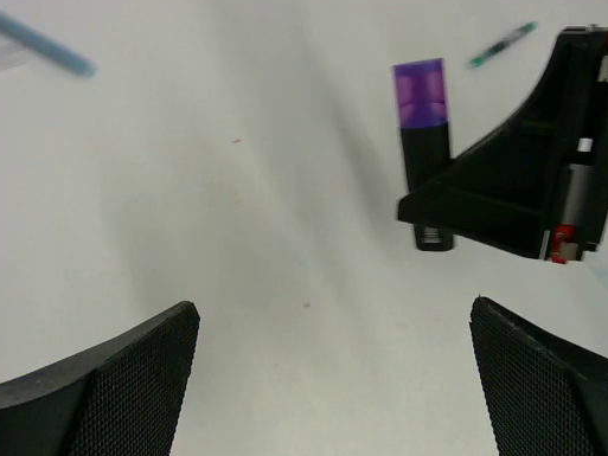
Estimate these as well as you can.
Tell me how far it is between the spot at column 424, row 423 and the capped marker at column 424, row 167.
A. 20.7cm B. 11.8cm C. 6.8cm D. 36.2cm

A

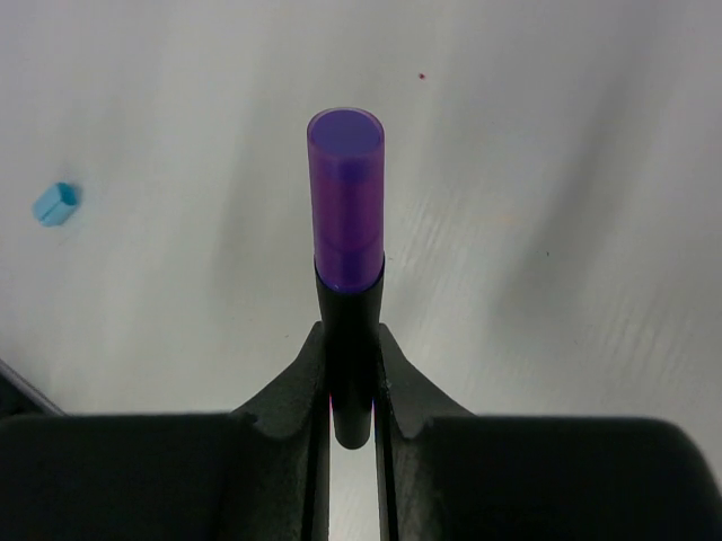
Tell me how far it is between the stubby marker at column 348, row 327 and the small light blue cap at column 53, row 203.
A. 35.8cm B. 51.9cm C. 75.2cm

A

